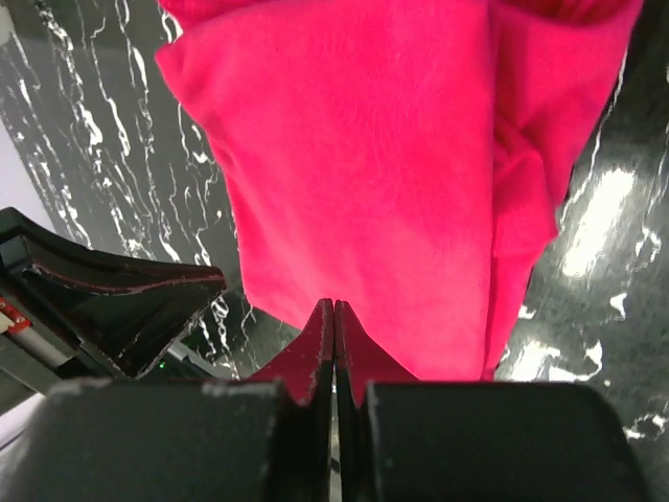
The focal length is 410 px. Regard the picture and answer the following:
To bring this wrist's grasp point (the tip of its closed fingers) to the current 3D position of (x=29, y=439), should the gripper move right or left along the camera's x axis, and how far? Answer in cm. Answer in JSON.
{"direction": "left", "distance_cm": 2.2}

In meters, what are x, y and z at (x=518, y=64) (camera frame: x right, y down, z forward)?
(0.064, -0.068, 0.144)

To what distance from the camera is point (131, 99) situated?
0.33 m

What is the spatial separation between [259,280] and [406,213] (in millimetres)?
156

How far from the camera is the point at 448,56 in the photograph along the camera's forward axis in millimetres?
146

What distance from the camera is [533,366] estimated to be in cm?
23.0

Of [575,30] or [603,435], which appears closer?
[603,435]

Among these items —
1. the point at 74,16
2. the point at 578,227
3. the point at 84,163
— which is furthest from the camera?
the point at 84,163

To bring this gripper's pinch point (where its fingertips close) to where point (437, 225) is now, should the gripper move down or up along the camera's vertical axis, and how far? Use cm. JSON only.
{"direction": "up", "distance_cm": 3.3}

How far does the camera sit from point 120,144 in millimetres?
376

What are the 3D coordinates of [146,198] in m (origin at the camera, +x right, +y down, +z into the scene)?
(-0.188, -0.056, 0.399)

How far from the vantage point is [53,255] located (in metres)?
0.18

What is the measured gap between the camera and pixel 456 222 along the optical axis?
0.18 m

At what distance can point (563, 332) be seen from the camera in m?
0.21

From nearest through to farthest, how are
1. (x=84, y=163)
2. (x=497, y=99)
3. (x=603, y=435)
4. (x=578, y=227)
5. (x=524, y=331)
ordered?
(x=603, y=435) → (x=497, y=99) → (x=578, y=227) → (x=524, y=331) → (x=84, y=163)

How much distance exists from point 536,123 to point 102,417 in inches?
6.47

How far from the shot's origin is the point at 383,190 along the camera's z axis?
0.654 feet

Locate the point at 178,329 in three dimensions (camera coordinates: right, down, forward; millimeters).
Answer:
(-98, 45, 249)

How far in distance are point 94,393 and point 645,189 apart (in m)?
0.19

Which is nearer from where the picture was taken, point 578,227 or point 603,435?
point 603,435

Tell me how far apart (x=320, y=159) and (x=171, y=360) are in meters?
0.49

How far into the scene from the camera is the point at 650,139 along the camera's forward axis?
14.8 cm

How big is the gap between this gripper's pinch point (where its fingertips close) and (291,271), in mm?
142

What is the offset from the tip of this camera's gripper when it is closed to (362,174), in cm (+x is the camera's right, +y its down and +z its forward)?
(1.3, -5.9, 5.2)

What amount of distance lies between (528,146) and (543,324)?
0.10m

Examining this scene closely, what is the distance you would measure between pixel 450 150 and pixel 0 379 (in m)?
0.21

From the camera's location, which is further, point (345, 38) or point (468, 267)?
point (468, 267)
